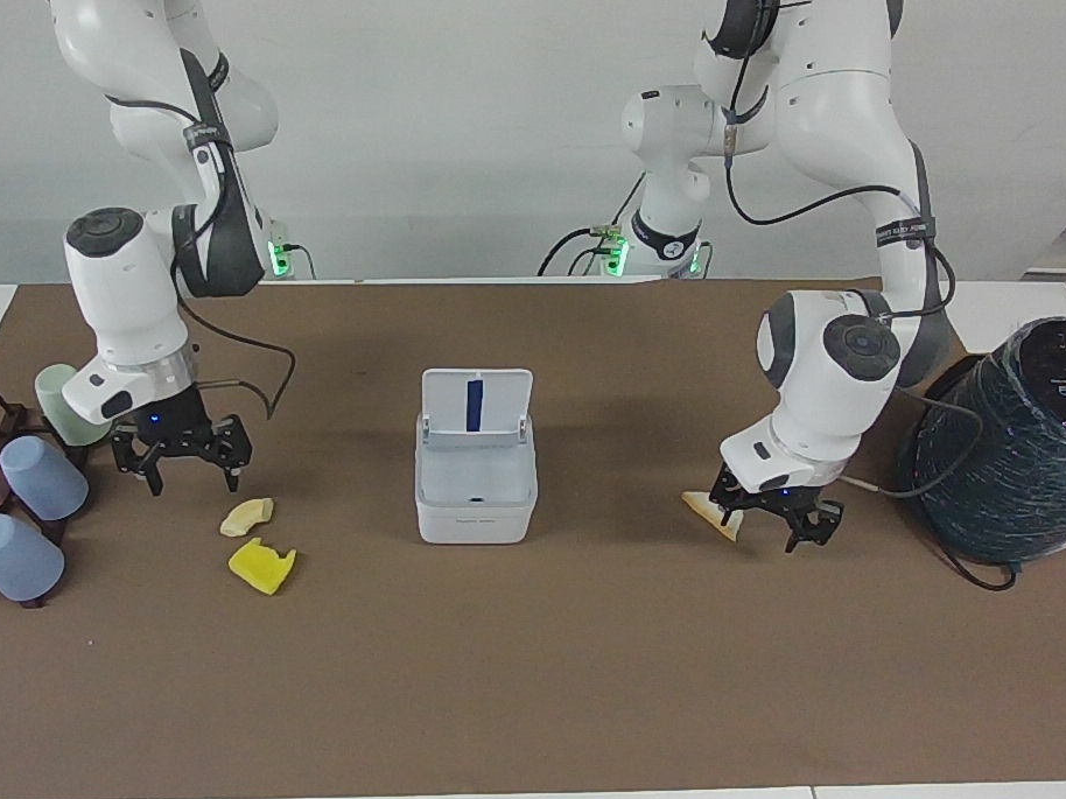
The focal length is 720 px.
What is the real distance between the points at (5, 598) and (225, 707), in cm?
31.5
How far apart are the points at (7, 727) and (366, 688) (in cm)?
40.6
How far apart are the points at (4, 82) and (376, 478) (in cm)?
131.7
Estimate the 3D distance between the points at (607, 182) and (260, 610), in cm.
143.4
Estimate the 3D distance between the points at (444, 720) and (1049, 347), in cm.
82.9
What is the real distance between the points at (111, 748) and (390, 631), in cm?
33.3
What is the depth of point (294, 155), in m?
1.750
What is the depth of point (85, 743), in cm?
80.3
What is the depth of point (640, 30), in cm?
153.6
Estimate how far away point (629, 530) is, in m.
0.971
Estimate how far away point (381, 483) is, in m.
1.007
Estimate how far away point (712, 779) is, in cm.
79.0
